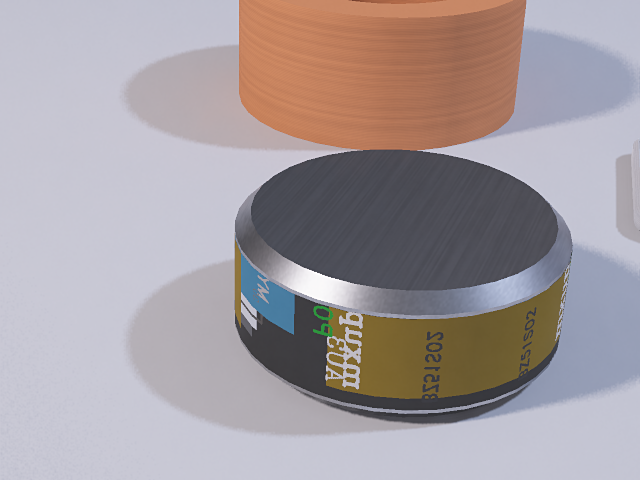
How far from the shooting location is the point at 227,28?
21.15 inches

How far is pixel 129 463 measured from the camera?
0.275 metres

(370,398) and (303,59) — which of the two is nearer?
(370,398)

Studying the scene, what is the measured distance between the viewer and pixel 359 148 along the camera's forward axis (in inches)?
16.86

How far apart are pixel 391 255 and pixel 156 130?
0.560 ft

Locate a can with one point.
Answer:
[400, 281]

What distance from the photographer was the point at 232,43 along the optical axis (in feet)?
1.708

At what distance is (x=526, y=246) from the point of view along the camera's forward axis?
297mm

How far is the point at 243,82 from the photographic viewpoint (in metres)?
0.456

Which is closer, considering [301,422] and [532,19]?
[301,422]

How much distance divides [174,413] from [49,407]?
0.030 meters

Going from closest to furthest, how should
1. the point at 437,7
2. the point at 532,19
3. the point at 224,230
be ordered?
the point at 224,230 → the point at 437,7 → the point at 532,19

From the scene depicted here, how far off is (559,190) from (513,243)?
113mm

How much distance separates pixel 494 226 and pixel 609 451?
61mm

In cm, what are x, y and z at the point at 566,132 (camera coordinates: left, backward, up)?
(-8.9, -44.7, 3.9)

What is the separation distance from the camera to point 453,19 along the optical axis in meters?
0.410

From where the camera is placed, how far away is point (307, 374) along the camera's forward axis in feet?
0.955

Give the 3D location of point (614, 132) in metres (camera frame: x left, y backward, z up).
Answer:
(-0.107, -0.449, 0.039)
